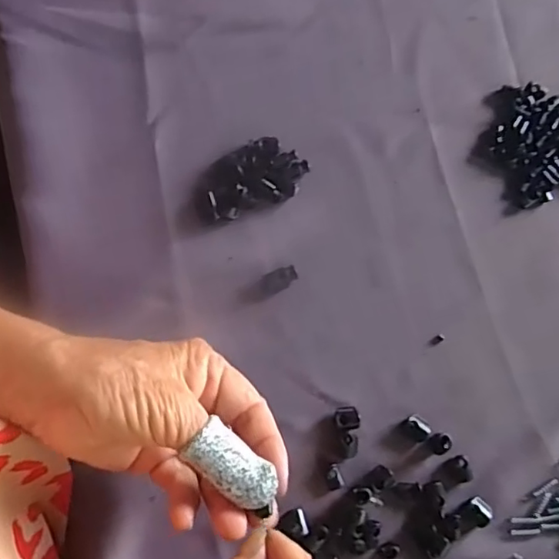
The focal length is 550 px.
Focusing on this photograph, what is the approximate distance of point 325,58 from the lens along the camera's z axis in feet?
1.280

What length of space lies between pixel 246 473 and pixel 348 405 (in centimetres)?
9.7

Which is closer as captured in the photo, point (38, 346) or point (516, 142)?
point (38, 346)

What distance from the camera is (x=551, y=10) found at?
1.300ft

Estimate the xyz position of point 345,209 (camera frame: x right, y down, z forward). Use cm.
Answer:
(4.2, -4.5, 35.5)

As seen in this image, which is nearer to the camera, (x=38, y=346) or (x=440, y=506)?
(x=38, y=346)

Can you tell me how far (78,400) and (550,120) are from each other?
1.118ft

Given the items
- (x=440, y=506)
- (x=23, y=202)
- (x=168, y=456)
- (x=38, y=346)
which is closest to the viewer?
(x=38, y=346)

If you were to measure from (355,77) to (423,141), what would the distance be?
6.6 cm

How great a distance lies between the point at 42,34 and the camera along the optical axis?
0.377 m

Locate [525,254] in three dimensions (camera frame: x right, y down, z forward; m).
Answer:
(0.158, -0.016, 0.356)

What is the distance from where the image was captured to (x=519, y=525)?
31.7cm

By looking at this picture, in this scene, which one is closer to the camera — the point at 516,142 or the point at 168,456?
the point at 168,456

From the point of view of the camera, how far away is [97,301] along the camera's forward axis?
1.095 feet

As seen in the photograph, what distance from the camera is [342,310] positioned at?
1.119ft

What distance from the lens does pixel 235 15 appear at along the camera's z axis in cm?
39.1

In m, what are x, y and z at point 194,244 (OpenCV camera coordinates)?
(-0.053, -0.022, 0.348)

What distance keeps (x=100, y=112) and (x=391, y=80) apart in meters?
0.199

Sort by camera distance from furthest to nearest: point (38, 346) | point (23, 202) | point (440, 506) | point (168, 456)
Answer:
point (23, 202) > point (440, 506) > point (168, 456) > point (38, 346)

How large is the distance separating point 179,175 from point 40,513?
21.1 cm

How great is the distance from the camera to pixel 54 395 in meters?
0.242

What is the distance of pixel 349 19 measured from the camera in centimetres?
39.8
